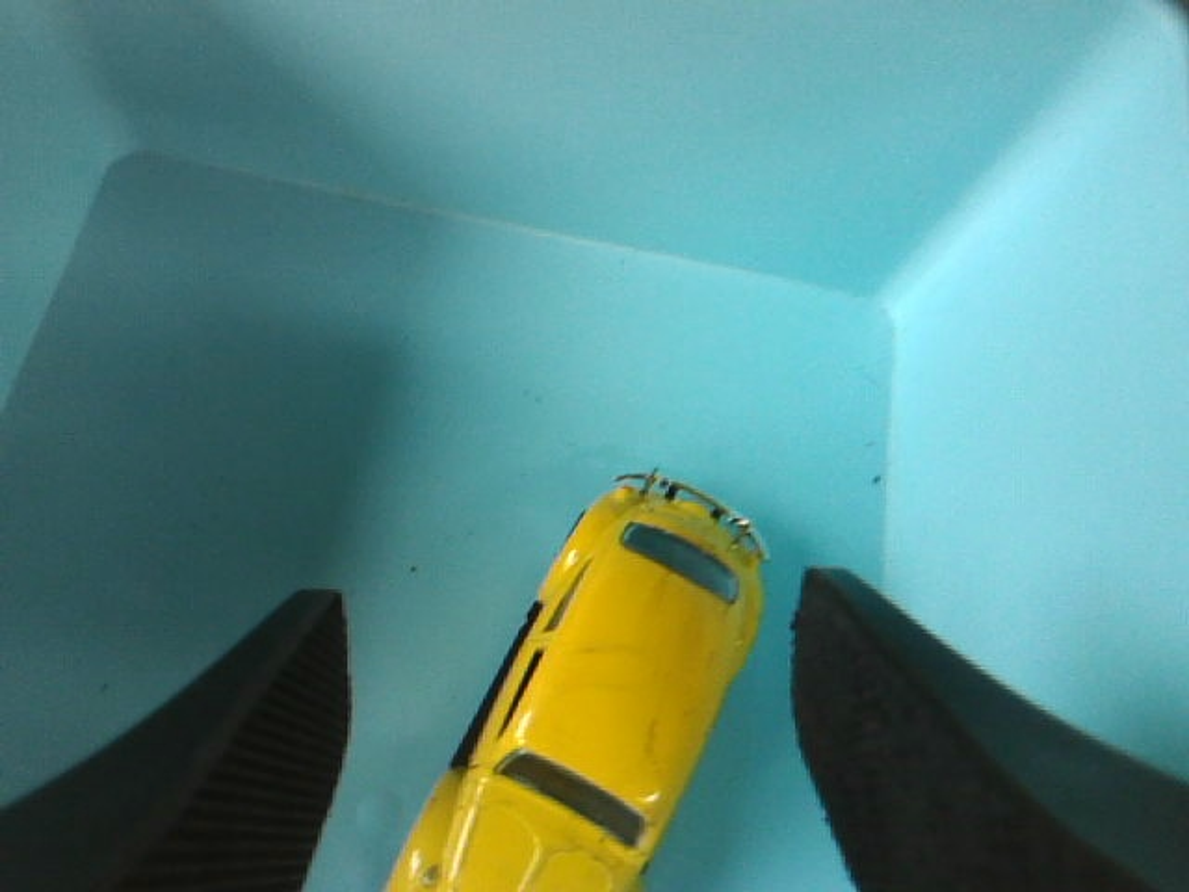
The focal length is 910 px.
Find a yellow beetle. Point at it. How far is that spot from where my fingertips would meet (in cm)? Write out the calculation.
Where the fingertips would meet: pixel (592, 668), depth ≈ 11.6 cm
Yellow beetle: pixel (623, 690), depth ≈ 18.5 cm
Forward = object depth - fingertip depth = 18.5 - 11.6 = 6.9 cm
Right of the fingertips ≈ 0.6 cm
Down from the fingertips ≈ 2.4 cm
Distance = sqrt(forward^2 + right^2 + down^2) = sqrt(6.9^2 + 0.6^2 + 2.4^2) = 7.3 cm
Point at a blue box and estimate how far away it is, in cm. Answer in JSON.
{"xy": [430, 335], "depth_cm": 23.8}
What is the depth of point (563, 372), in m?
0.239
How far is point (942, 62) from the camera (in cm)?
18.5
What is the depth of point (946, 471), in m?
0.217
